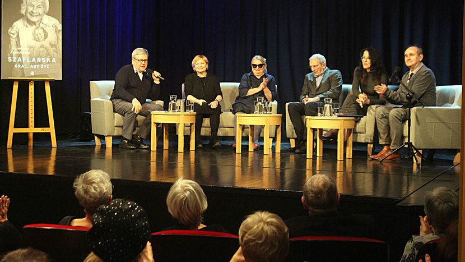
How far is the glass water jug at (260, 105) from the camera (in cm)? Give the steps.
Endpoints: (260, 96), (259, 114)
Real span ≈ 20.6 cm
Span in the image = √((260 − 259)² + (114 − 96)²) = 18 px
Focal length ≈ 500 px
Distance = focal length × real span ÷ span in the image = 500 × 20.6 ÷ 18 = 572.2 cm
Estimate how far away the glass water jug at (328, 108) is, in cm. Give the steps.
Endpoints: (328, 98), (327, 116)
Real span ≈ 20.1 cm
Span in the image = √((328 − 327)² + (116 − 98)²) = 18 px
Distance = focal length × real span ÷ span in the image = 500 × 20.1 ÷ 18 = 558.3 cm
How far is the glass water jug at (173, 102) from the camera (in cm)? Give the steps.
Endpoints: (173, 94), (171, 112)
Real span ≈ 21.0 cm
Span in the image = √((173 − 171)² + (112 − 94)²) = 18 px
Distance = focal length × real span ÷ span in the image = 500 × 21.0 ÷ 18 = 583.3 cm
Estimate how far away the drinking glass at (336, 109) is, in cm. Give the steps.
Endpoints: (336, 102), (336, 116)
Real span ≈ 15.3 cm
Span in the image = 116 − 102 = 14 px
Distance = focal length × real span ÷ span in the image = 500 × 15.3 ÷ 14 = 546.4 cm
